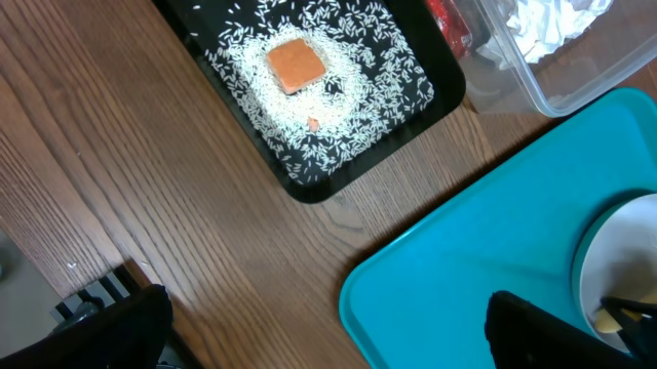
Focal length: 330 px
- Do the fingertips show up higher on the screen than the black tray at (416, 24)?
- No.
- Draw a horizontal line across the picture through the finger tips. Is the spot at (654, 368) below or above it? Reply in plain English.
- The spot at (654, 368) appears below the finger tips in the picture.
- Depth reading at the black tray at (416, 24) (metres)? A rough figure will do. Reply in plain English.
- Roughly 0.30 meters.
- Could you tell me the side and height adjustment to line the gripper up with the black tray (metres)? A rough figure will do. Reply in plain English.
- The move is 0.08 meters to the right and 0.07 meters up.
